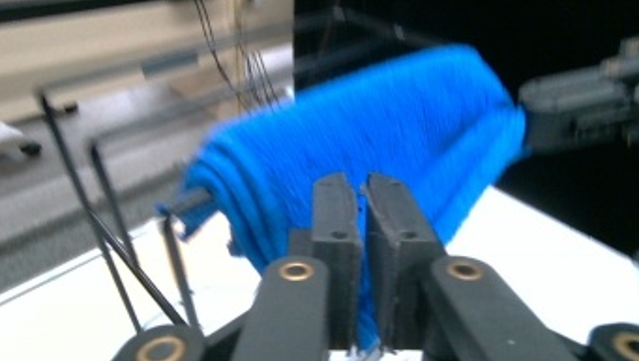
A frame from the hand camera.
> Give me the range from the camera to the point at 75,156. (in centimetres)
150.7 cm
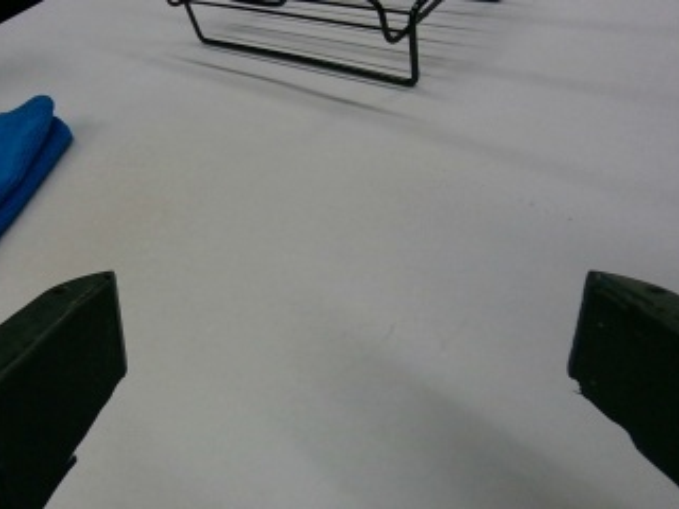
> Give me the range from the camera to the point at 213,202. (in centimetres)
23.1 cm
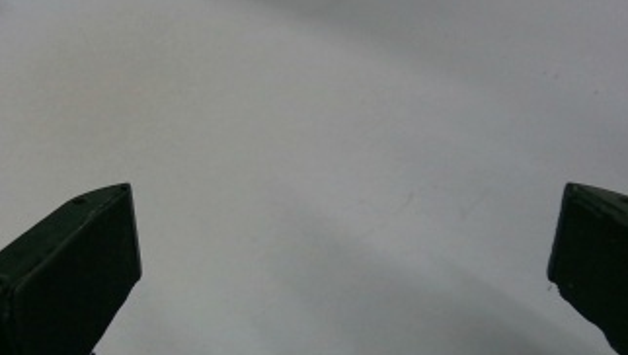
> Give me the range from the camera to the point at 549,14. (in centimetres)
19.4 cm
